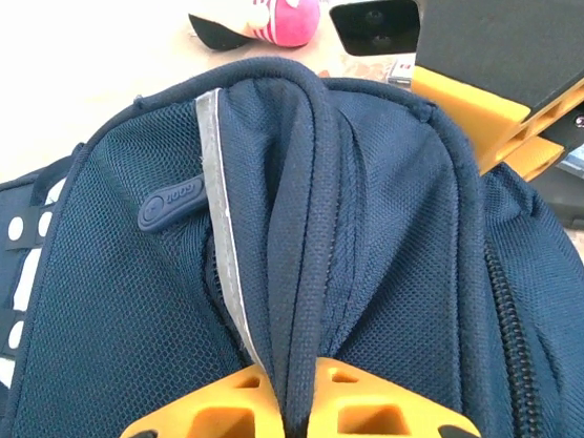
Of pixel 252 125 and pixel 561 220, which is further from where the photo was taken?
pixel 561 220

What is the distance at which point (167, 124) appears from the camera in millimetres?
125

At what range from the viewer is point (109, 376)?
11.1 centimetres

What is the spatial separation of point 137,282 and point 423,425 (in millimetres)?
87

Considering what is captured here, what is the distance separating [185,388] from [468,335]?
0.232 ft

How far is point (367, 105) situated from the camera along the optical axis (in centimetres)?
11.4

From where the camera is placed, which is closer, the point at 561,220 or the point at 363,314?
the point at 363,314

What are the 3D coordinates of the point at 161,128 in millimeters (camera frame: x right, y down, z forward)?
(-40, -28, 126)

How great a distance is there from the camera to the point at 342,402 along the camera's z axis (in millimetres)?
70

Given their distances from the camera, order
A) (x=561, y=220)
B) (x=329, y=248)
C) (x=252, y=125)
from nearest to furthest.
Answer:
(x=329, y=248)
(x=252, y=125)
(x=561, y=220)

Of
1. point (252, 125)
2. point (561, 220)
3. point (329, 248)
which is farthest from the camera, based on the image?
point (561, 220)

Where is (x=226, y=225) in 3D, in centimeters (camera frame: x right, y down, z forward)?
(-1.5, 0.2, 9.7)

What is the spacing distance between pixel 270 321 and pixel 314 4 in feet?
1.914

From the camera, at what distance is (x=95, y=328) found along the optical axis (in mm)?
117

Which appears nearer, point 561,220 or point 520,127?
point 520,127

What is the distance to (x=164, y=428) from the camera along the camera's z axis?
0.063 metres

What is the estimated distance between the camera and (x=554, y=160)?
0.170 metres

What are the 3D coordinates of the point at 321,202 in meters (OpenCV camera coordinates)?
(0.006, -0.003, 0.084)

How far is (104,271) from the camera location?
4.78 inches

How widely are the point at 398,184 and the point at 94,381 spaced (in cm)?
9.8

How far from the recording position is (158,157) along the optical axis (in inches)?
5.00

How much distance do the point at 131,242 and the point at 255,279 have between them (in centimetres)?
5.2

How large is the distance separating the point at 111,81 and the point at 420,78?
594mm
